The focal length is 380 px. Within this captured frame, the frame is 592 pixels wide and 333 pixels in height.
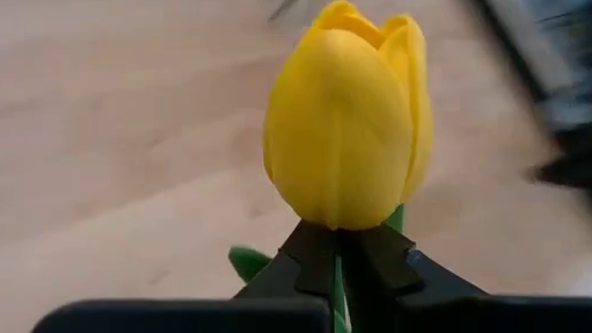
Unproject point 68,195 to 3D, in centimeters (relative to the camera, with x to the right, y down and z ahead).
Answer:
(-15.0, 1.9, 24.7)

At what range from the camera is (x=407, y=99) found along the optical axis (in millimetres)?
91

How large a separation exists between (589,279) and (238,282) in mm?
471

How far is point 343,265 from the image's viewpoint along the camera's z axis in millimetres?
88

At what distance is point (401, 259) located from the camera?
0.227 feet

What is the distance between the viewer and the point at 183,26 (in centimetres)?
32.7

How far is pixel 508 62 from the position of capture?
1.865ft

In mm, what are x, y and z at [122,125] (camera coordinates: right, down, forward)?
(-129, -30, 277)

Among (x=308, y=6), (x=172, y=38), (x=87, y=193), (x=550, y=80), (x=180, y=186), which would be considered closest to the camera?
(x=87, y=193)

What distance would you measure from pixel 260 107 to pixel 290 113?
25.3 cm

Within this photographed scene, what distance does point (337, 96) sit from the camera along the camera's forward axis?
0.270 ft

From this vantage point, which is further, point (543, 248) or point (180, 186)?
point (543, 248)

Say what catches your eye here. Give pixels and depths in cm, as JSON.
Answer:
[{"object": "yellow tulip", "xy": [348, 117], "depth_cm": 8.3}]

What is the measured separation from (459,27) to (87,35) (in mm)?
482

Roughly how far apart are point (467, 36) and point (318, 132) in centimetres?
54.6

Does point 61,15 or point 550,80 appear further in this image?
point 550,80

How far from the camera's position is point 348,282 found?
0.086 metres

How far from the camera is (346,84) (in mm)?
82
